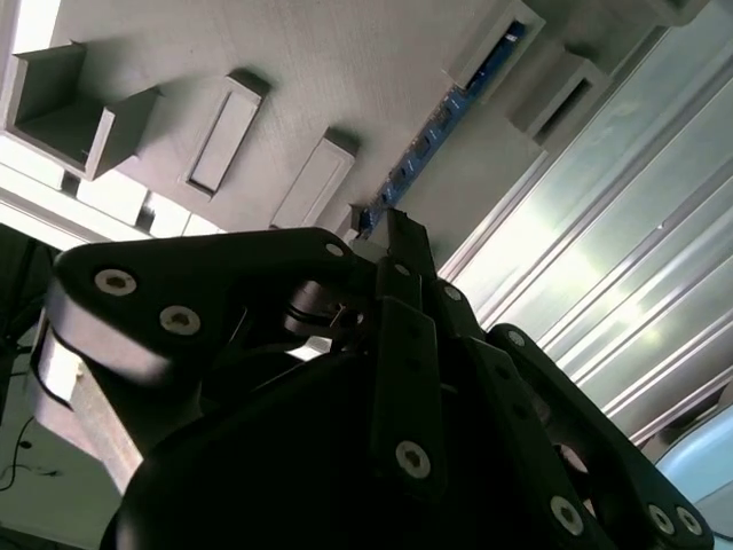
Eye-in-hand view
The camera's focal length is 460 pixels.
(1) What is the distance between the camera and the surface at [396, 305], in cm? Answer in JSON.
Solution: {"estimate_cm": 10.1}
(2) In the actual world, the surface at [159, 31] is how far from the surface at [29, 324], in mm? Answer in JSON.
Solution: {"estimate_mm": 1084}
